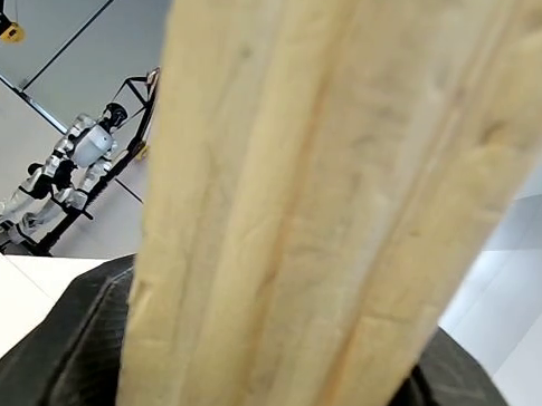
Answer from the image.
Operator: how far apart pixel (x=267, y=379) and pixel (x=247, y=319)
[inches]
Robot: 0.5 inches.
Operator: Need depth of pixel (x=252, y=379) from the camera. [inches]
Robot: 2.1 inches.
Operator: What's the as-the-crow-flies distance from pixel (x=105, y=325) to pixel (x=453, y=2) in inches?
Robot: 2.6 inches.
